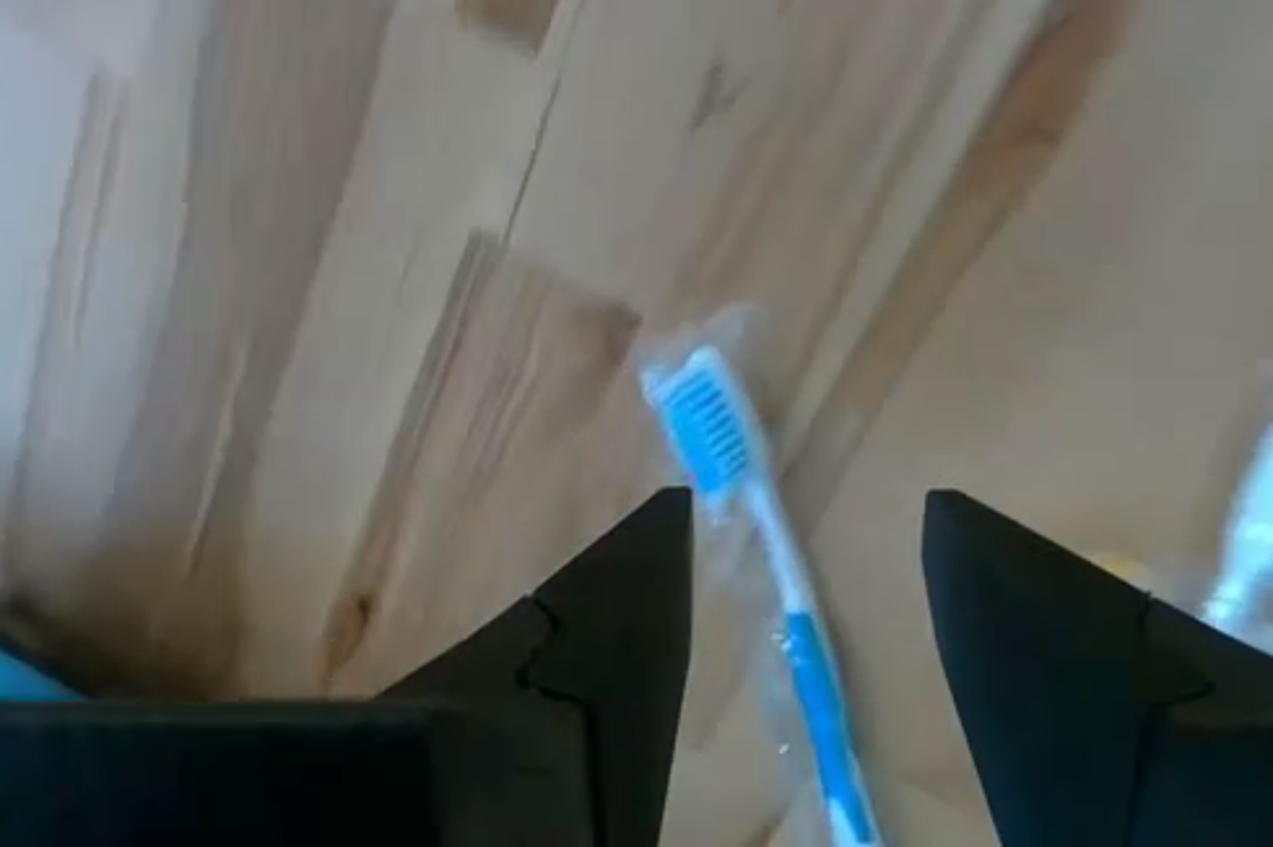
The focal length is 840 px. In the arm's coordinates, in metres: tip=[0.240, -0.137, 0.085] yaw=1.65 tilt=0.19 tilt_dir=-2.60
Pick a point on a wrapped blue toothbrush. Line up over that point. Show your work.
Wrapped blue toothbrush: at (767, 531)
Spot straight below the gripper: (799, 401)
Error right in the image ≈ -0.008 m
Error up in the image ≈ -0.032 m
Image right, in the arm's axes = (cos(yaw), sin(yaw)) = (cos(1.65), sin(1.65)) = (-0.079, 0.997)
Image up, in the arm's axes = (-sin(yaw), cos(yaw)) = (-0.997, -0.079)
Move = error right × image right + error up × image up = -0.008 × (-0.079, 0.997) + (-0.032) × (-0.997, -0.079) = (0.033, -0.005) m
Goal = tip + move = (0.240, -0.137) + (0.033, -0.005) = (0.273, -0.142) m
Distance to move = √(0.033² + (-0.005)²) = 0.033 m
Lined up before the move (within 0.02 m)? 0.033 ≥ 0.02, so no
